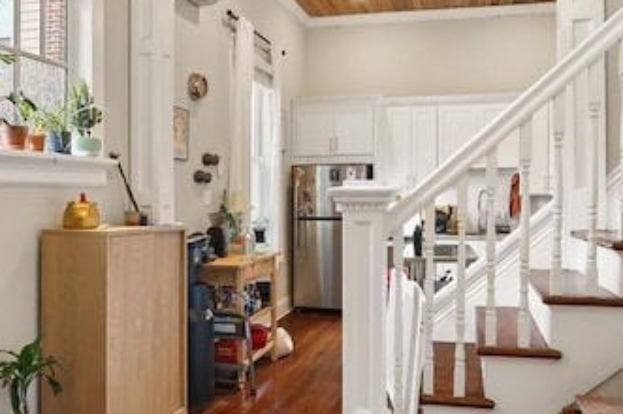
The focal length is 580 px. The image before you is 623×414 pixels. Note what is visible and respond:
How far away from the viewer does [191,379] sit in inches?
135

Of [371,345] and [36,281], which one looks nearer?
[371,345]

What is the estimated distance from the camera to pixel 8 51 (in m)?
2.52

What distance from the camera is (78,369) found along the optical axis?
2527mm

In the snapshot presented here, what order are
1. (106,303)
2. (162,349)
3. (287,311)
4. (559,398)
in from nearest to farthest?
(559,398)
(106,303)
(162,349)
(287,311)

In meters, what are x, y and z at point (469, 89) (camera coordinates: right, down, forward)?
(1.69, -1.27, 6.26)

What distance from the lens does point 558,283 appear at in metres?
2.09

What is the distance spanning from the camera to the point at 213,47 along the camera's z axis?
14.4ft

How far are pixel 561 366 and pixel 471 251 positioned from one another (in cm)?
318

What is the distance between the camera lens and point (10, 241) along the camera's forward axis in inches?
96.0

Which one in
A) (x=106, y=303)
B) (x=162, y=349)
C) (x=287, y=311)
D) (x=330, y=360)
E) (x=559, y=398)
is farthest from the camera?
(x=287, y=311)

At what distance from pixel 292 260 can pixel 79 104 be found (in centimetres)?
362

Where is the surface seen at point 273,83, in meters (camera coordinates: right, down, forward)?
(-0.37, -1.20, 5.60)

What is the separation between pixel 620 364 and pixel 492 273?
19.8 inches

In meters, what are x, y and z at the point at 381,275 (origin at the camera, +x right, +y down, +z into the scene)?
(0.24, 0.24, 2.07)

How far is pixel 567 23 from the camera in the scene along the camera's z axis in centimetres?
278

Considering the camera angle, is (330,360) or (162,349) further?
(330,360)

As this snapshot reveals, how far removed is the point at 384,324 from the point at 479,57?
16.0 ft

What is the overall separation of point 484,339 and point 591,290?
0.40 meters

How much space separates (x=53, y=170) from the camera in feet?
8.66

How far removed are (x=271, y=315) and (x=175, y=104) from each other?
5.61 feet

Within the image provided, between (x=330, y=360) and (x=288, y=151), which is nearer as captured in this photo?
(x=330, y=360)

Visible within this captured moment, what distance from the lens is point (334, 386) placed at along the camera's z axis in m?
3.79
